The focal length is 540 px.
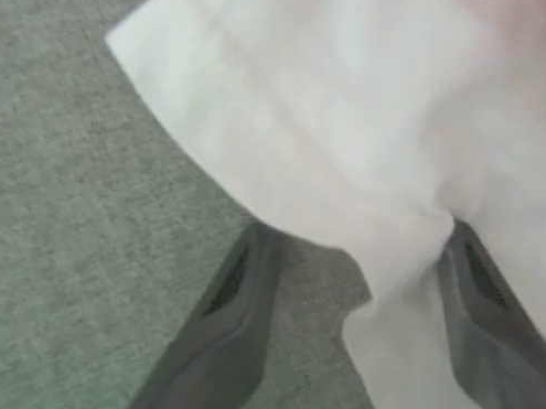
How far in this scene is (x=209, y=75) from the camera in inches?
3.69

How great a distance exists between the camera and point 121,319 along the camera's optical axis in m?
0.093

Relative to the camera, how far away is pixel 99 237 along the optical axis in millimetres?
95

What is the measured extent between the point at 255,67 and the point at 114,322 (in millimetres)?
47

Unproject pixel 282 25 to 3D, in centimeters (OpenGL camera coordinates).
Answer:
(0.1, 3.1, -9.4)

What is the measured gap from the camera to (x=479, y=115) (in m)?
0.094

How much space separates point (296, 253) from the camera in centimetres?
9.6

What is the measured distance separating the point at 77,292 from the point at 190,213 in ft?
0.069

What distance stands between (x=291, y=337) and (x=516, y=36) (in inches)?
2.64

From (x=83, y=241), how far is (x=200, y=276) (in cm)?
1.9

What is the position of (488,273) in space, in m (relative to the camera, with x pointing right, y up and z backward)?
(0.034, -0.012, -0.085)

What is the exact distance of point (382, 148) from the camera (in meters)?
0.093

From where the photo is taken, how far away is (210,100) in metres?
0.094

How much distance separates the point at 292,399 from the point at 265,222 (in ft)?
0.095

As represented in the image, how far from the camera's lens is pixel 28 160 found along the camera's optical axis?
9.7cm

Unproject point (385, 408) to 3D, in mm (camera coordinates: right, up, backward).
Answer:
(18, -34, -90)

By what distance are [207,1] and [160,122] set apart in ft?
0.072

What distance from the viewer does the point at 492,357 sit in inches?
2.91
